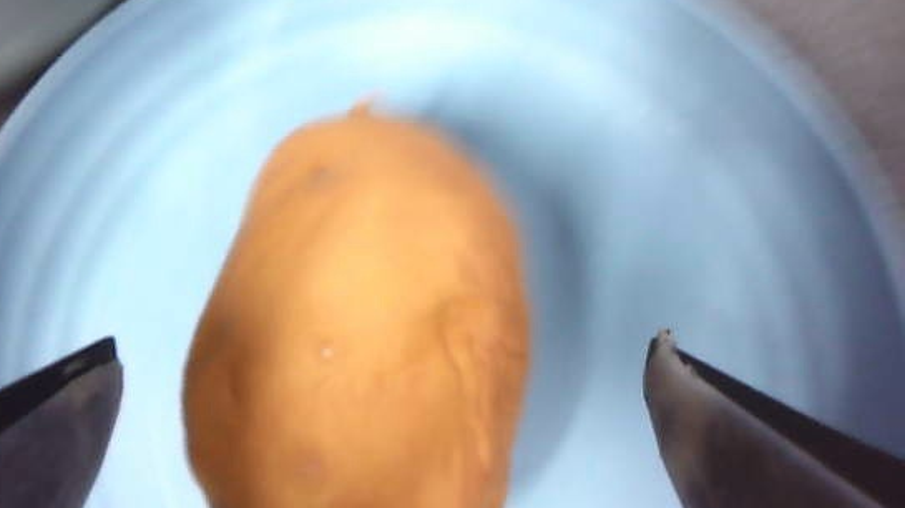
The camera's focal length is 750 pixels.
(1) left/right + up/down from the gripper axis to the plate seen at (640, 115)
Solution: Aligning the claw with the plate seen at (640, 115) in the gripper's frame takes 57 millimeters right and 32 millimeters up.
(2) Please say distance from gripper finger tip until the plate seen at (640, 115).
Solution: The distance separating the plate seen at (640, 115) from the fingertips is 82 millimeters.
